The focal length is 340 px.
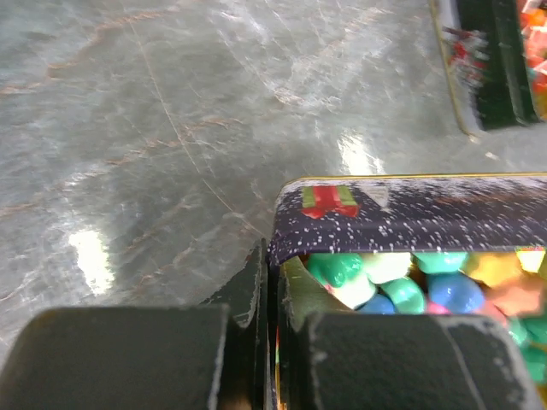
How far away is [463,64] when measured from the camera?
23.6 cm

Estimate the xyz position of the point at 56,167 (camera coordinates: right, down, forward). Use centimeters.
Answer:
(-10.6, -1.8, 15.8)

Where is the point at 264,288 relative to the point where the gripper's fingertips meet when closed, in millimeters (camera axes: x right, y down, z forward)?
(-2, 4, -57)

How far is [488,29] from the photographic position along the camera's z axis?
0.214 metres

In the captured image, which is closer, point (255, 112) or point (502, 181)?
point (502, 181)

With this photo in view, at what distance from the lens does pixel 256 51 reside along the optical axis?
19.3 cm

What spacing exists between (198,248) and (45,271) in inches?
2.88

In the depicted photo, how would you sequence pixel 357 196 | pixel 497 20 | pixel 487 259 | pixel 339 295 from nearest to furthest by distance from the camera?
pixel 357 196 < pixel 339 295 < pixel 487 259 < pixel 497 20

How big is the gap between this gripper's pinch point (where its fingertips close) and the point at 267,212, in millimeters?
55

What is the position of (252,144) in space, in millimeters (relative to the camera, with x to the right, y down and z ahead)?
(-15, -36, 195)

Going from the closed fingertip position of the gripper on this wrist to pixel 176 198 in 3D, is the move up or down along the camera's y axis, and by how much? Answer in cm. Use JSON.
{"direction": "up", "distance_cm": 2.3}

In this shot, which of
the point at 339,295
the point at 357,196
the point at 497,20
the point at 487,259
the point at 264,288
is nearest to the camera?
the point at 264,288

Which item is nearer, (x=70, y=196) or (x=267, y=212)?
(x=70, y=196)

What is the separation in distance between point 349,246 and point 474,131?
0.738 ft

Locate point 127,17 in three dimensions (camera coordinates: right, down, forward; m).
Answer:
(-0.075, -0.094, 0.166)

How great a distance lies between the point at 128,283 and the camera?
0.174 meters

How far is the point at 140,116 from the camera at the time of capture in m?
0.171

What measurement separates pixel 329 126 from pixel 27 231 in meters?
0.173

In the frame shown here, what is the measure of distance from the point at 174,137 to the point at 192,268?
2.84 inches

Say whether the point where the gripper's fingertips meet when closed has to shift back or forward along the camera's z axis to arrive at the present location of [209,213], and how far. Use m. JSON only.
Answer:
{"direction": "forward", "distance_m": 0.039}

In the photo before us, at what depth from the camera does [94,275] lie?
168 millimetres

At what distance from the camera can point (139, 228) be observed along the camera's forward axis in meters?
0.174

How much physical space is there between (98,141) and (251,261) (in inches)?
4.22

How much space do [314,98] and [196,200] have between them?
0.317 ft

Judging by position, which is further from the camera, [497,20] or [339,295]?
[497,20]

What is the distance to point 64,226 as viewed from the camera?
0.529 feet

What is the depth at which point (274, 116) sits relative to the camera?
200 millimetres
